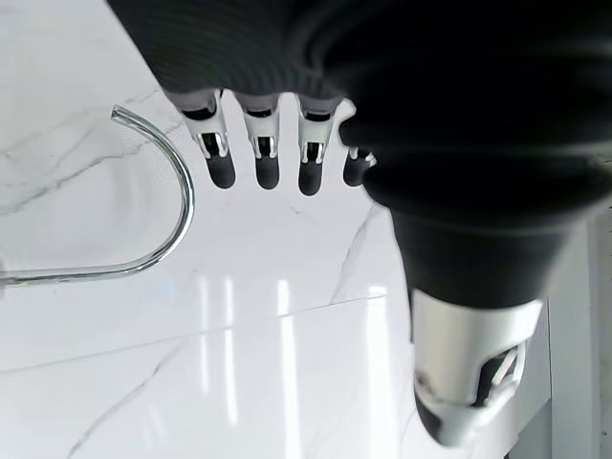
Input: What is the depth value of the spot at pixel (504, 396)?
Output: approximately 8.2 cm
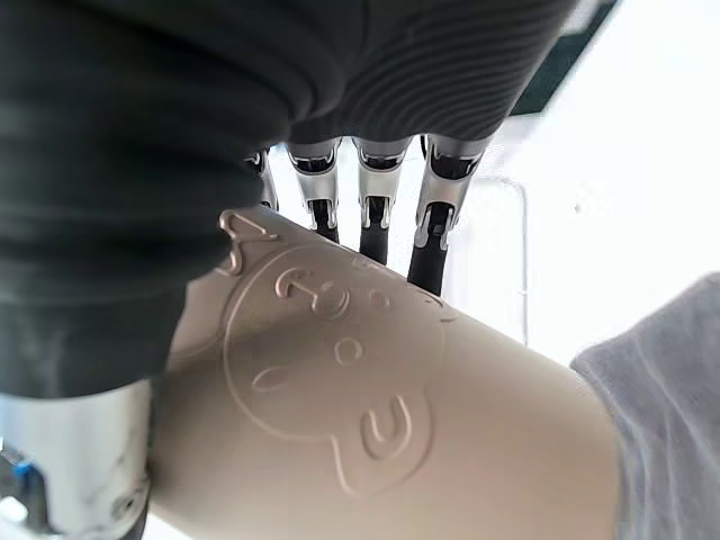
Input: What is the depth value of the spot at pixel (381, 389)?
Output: approximately 7.9 cm
